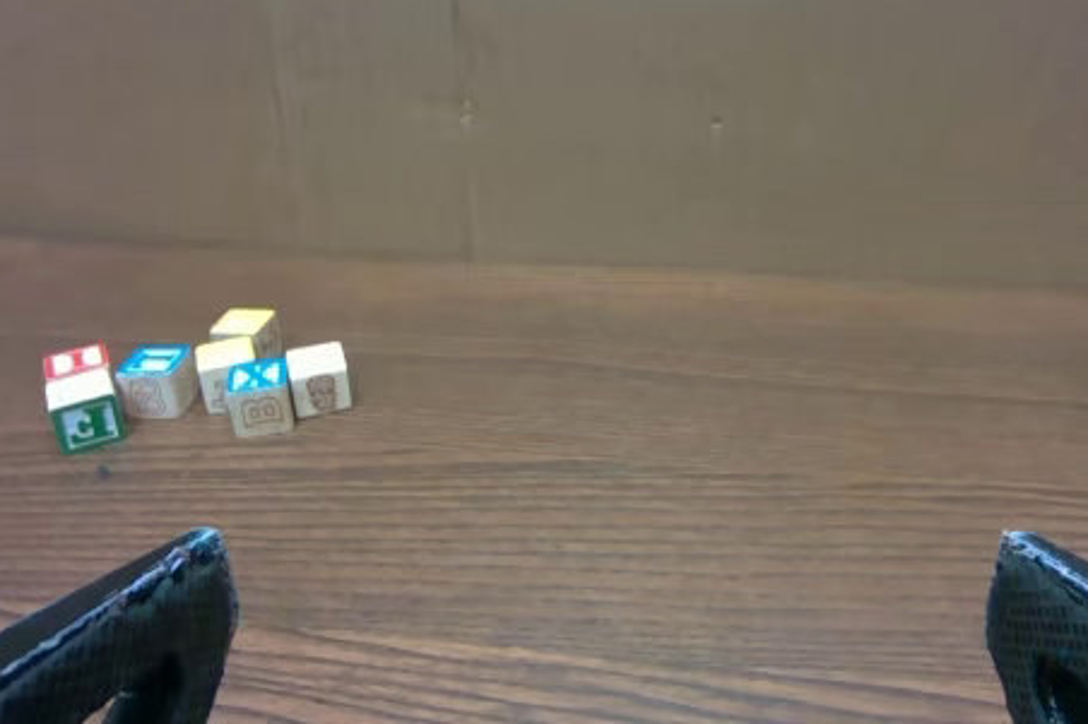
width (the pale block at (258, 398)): 0.031 m.
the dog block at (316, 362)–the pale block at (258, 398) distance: 0.038 m.
